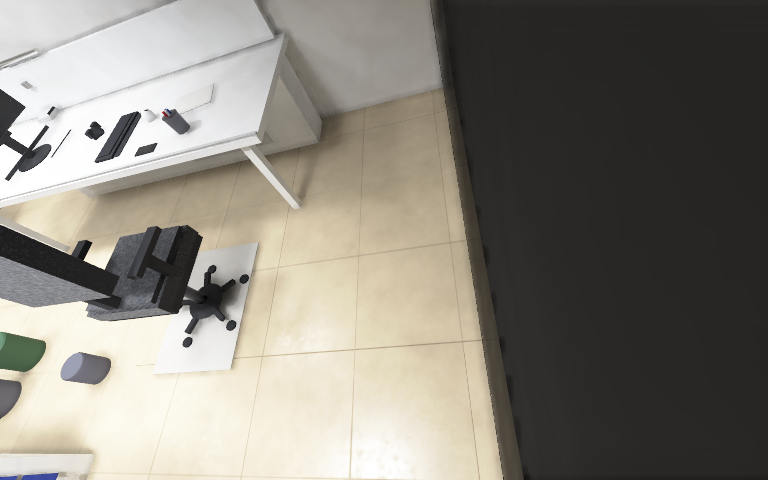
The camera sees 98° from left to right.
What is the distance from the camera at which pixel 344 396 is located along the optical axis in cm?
177.9

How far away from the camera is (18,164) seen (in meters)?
2.430

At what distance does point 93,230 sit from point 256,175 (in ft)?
5.806

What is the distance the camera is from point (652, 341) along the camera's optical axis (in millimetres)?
164

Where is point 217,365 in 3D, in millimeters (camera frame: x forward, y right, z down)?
(2071, -1032, 778)

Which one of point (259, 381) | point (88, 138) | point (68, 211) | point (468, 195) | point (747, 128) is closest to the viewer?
point (747, 128)

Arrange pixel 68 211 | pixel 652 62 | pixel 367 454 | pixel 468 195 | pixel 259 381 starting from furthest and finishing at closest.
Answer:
pixel 68 211, pixel 468 195, pixel 259 381, pixel 367 454, pixel 652 62

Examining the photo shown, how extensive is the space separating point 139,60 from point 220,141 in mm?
1364

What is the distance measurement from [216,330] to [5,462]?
3.507ft

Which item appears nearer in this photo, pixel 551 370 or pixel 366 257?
pixel 551 370

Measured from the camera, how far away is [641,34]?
0.135m

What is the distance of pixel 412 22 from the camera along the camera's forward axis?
237.2 centimetres

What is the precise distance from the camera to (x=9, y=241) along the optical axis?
3.839 ft

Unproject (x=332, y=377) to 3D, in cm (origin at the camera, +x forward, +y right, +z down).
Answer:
(184.8, -28.5, 76.1)

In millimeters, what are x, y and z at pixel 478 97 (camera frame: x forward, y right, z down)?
(839, 238, -358)

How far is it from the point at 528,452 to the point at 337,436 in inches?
41.06

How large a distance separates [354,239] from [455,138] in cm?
106.6

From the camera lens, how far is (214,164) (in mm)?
3132

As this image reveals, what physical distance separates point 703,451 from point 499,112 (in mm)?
498

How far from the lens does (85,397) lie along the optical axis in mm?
2257

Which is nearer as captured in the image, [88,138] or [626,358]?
[626,358]

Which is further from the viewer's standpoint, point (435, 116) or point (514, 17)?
point (435, 116)

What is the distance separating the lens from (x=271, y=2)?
2.261m
